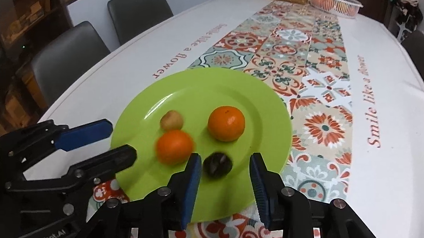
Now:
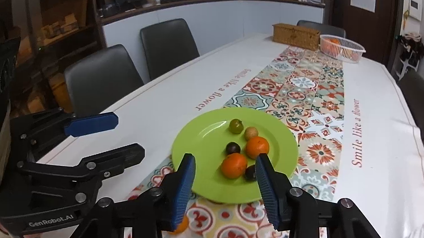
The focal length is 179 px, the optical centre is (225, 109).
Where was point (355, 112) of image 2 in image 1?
[362, 71]
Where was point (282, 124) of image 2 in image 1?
[267, 88]
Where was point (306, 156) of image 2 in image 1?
[304, 134]
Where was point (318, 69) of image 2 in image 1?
[310, 21]
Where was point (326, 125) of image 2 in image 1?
[328, 87]
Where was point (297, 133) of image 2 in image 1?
[288, 99]
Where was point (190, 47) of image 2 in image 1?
[164, 12]
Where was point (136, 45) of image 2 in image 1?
[104, 17]
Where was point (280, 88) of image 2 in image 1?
[264, 42]
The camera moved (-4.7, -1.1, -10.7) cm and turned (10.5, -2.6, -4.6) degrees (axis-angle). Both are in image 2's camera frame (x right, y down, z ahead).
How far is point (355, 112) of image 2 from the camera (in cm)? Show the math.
Match in image 1: (362, 71)
Lens distortion: too large to triangulate
Depth ≈ 38.9 cm
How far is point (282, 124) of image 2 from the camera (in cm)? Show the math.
Match in image 1: (267, 88)
Lens distortion: small
Without the rotation = (267, 88) rotated by (-10.5, 2.6, 4.6) degrees = (276, 125)
Disparity in x = 276 - 282 = -6 px, too small to triangulate
Depth ≈ 34.0 cm
